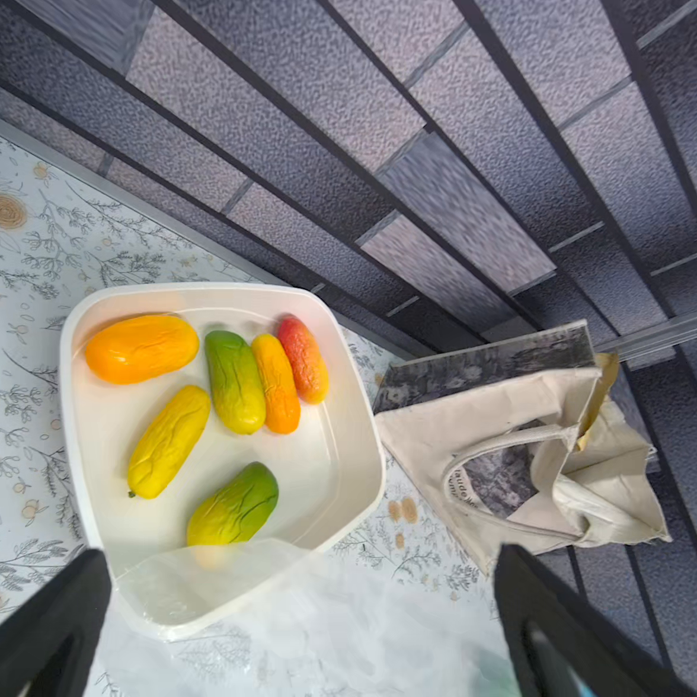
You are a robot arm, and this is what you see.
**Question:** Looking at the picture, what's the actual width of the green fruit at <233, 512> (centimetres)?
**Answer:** 5.3

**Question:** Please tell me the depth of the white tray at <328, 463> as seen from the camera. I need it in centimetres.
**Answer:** 55.0

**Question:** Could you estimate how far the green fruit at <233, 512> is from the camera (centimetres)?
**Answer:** 38.6

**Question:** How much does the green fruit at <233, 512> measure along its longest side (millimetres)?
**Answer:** 100

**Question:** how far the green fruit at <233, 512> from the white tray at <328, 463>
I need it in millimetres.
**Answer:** 195

